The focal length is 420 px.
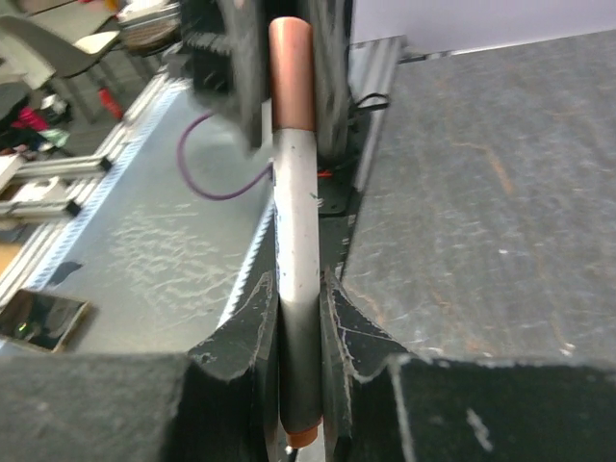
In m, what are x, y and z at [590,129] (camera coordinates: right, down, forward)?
(0.322, -0.116, 0.472)

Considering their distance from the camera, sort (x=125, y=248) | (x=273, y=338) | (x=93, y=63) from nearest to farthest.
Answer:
(x=273, y=338)
(x=125, y=248)
(x=93, y=63)

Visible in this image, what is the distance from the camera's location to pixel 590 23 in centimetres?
60.2

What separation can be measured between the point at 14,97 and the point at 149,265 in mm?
1995

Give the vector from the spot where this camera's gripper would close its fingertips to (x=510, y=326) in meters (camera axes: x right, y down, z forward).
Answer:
(0.182, 0.068, 0.218)

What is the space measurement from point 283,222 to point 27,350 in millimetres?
592

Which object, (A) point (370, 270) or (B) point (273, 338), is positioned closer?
(B) point (273, 338)

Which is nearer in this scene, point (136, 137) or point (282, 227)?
point (282, 227)

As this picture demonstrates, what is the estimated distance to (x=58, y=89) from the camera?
3519mm

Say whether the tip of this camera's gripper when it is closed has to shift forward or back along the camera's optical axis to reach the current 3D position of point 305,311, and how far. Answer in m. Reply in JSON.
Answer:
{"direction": "back", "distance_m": 0.038}

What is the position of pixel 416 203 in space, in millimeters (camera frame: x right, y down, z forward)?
(127, -32, 490)

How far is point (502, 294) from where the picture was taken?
0.388 metres

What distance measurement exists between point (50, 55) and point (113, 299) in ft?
8.161

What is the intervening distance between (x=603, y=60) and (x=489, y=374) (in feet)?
2.171

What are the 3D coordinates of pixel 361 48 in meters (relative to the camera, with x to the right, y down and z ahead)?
(0.097, -0.329, 0.750)

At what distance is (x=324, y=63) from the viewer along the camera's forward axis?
113 millimetres

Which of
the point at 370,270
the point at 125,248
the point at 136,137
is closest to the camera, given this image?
the point at 370,270

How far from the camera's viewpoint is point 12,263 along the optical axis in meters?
0.698

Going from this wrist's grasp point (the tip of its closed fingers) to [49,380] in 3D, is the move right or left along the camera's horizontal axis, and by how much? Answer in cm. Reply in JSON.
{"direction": "left", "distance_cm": 1.9}

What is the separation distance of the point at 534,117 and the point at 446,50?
0.898ft

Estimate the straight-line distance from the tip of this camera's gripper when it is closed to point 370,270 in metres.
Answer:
0.313

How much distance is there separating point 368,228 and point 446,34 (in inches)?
16.73

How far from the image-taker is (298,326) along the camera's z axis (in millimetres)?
110

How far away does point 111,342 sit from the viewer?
0.512 meters

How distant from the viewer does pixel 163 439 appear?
0.108 ft

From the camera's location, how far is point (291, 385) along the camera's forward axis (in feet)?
0.359

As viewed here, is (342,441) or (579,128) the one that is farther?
(579,128)
